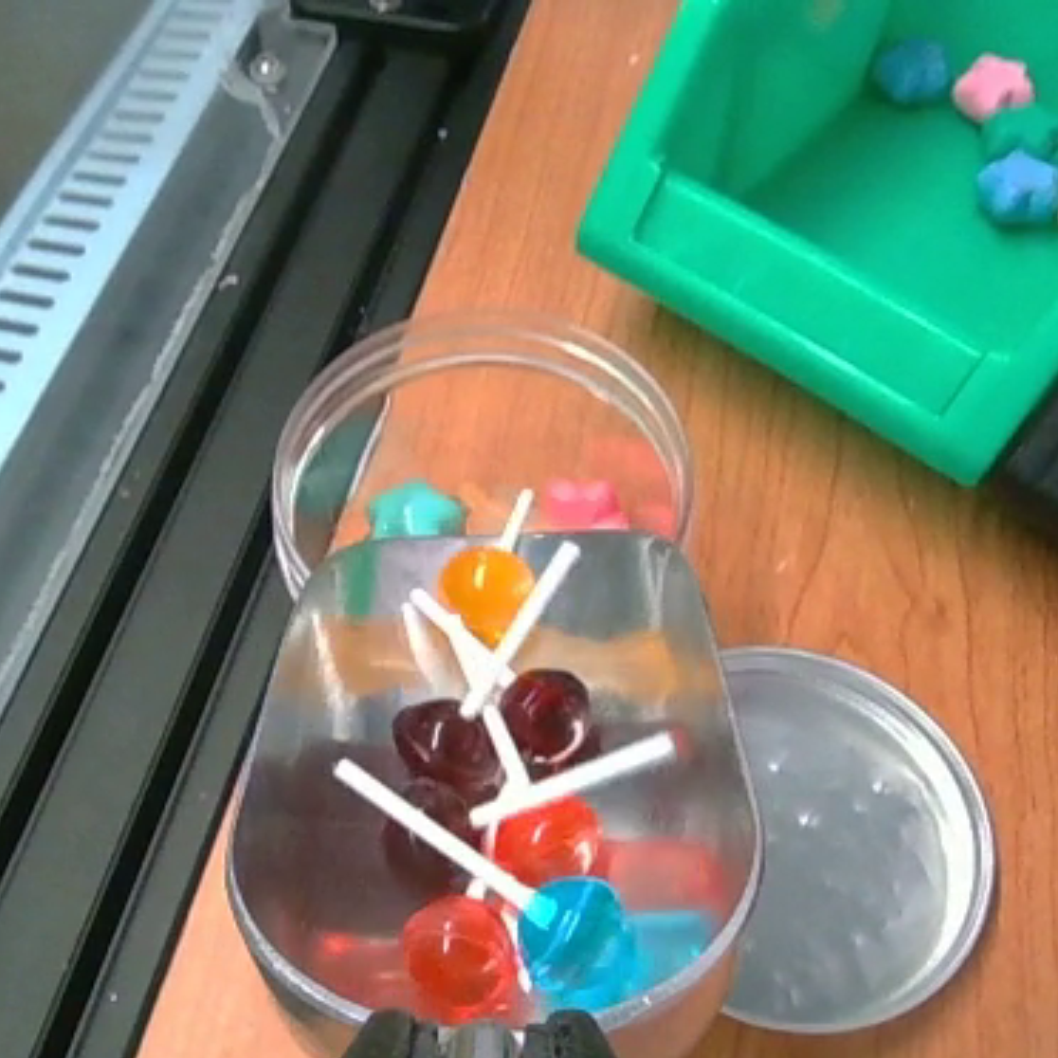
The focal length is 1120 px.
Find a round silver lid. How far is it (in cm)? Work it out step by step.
Pixel: (857, 840)
Edges: (860, 669), (860, 1030)
Size in the image = 1030 - 669 = 361 px
Real size: about 8.0 cm
Distance from the camera = focal length * real size / size in the image = 1120 * 8.0 / 361 = 24.8 cm
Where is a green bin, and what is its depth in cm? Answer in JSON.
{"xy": [814, 200], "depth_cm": 33.5}
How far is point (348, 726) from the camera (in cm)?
14.7
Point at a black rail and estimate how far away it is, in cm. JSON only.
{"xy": [103, 655], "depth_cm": 26.8}
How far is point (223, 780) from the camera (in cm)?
25.3
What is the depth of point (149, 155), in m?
0.352
